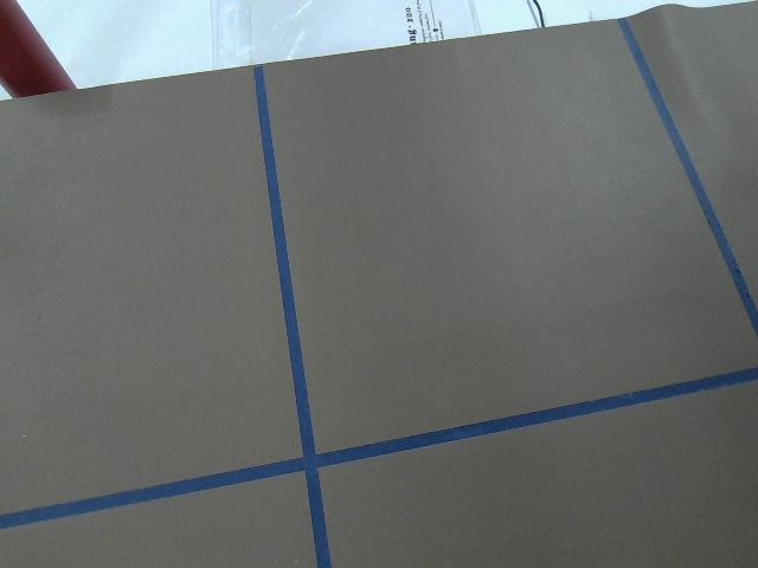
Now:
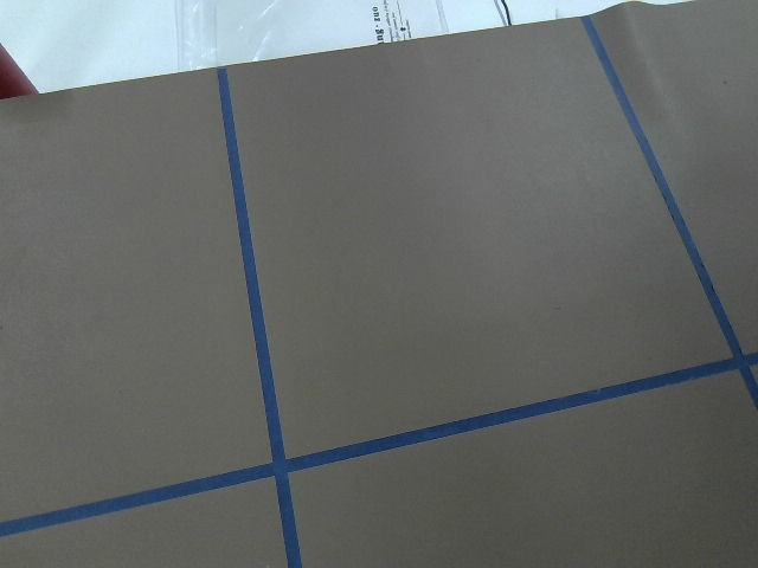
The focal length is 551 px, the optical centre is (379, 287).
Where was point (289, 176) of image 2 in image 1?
[323, 174]
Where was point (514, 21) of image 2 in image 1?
[548, 23]
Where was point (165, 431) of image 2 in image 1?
[197, 422]
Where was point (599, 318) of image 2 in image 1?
[633, 322]
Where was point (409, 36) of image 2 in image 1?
[441, 36]
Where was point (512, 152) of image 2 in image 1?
[545, 153]
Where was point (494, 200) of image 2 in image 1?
[527, 201]
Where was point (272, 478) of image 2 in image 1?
[303, 472]
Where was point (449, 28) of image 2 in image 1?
[481, 30]
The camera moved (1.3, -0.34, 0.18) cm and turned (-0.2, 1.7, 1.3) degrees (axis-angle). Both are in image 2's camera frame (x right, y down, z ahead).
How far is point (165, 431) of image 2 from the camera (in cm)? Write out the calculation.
Match in image 1: (197, 422)
Lens distortion: small
Without the rotation = (197, 422) rotated by (0.2, -1.7, -1.3) degrees = (182, 426)
Disparity in x = 182 − 165 = 17 px
Pixels from centre = 182 − 379 = -197 px
Depth = (focal length × move right − pixels from centre × move ahead) / disparity = (551 × 1.3 − (-197) × 0.18) / 17 = (716.3 − (-35.46)) / 17 = 751.76 / 17 = 44.2 cm
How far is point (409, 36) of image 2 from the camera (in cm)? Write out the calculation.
Match in image 1: (441, 36)
Lens distortion: small
Without the rotation = (441, 36) rotated by (0.2, -1.7, -1.3) degrees = (419, 33)
Disparity in x = 419 − 409 = 10 px
Pixels from centre = 419 − 379 = 40 px
Depth = (focal length × move right − pixels from centre × move ahead) / disparity = (551 × 1.3 − 40 × 0.18) / 10 = (716.3 − 7.2) / 10 = 709.1 / 10 = 70.9 cm
